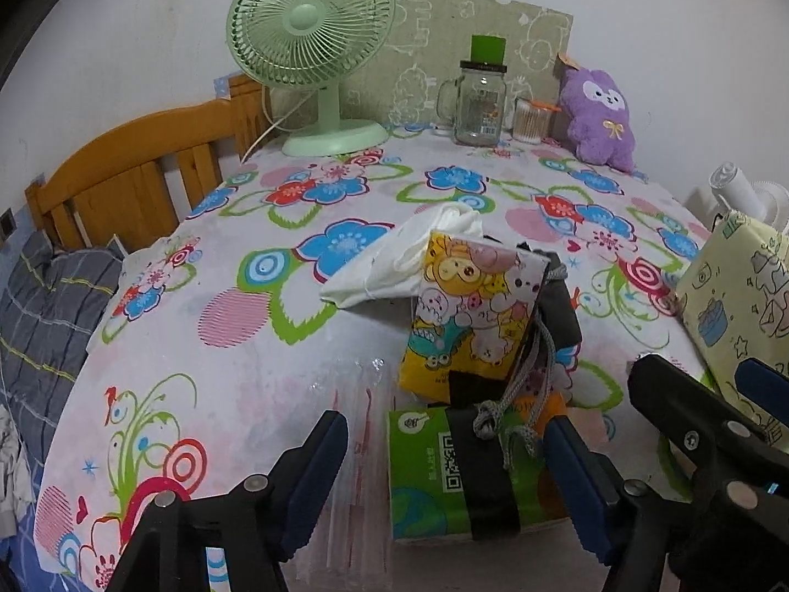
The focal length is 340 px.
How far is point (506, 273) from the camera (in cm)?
13.5
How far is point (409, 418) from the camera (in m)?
0.13
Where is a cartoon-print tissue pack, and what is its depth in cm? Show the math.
Position in the image: (478, 294)
Endpoints: (415, 308), (524, 336)
Apparent size = √((524 - 415)² + (336 - 308)²) = 113 px
True size ≈ 4.8 cm
Distance from the camera = focal length × true size / apparent size = 340 × 4.8 / 113 = 14.4 cm
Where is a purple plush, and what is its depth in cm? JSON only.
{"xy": [594, 103], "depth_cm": 45.4}
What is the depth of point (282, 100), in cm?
48.7
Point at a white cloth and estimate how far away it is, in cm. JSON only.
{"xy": [386, 269], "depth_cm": 16.3}
